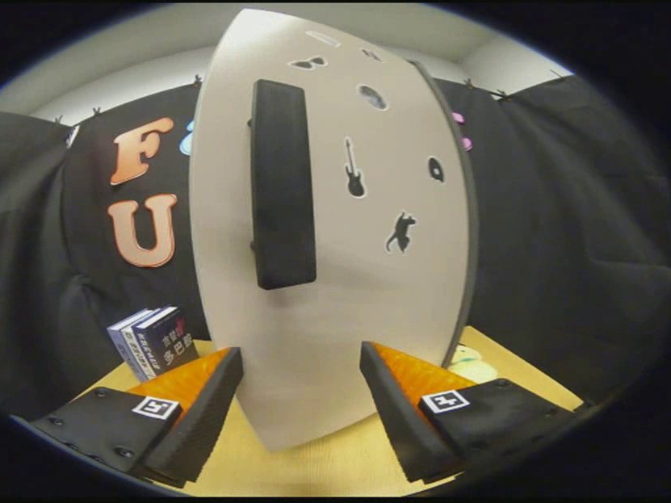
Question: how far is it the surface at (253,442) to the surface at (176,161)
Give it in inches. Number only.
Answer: 40.1

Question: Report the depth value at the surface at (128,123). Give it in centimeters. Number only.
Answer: 73.4

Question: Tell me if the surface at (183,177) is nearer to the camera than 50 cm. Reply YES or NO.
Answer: NO.

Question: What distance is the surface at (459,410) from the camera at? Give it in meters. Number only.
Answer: 0.074

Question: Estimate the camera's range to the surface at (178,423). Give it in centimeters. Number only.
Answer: 6.4

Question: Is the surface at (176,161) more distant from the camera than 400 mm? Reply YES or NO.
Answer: YES.

